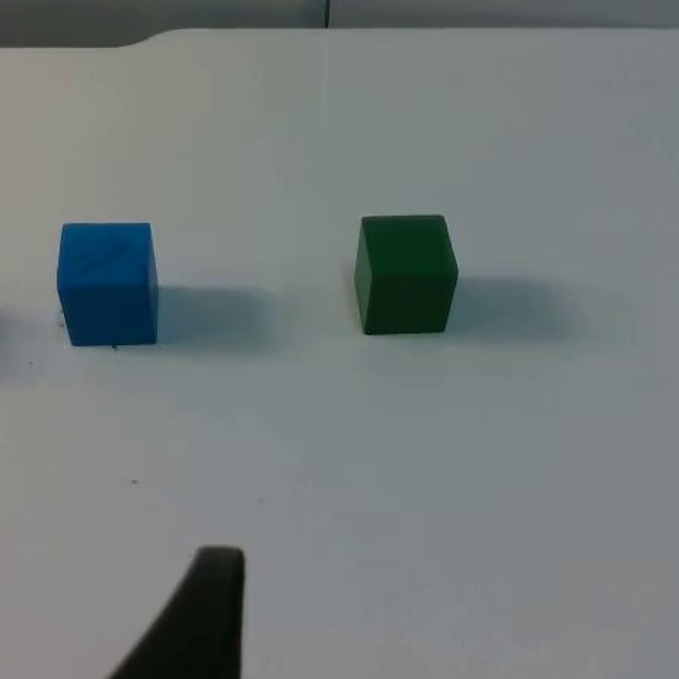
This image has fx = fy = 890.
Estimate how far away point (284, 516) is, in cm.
43.9
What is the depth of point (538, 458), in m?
0.466
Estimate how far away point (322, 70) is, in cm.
70.0
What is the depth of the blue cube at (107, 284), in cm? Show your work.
Physical span ~ 6.9 cm
Endpoints: (107, 223), (107, 346)
Span in the image = 346 - 223 = 123 px
Distance = focal length * physical span / span in the image = 890 * 6.9 / 123 = 49.9 cm
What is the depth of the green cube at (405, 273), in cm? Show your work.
Physical span ~ 6.7 cm
Endpoints: (405, 216), (407, 333)
Span in the image = sqrt((407 - 405)**2 + (333 - 216)**2) = 117 px
Distance = focal length * physical span / span in the image = 890 * 6.7 / 117 = 51.0 cm
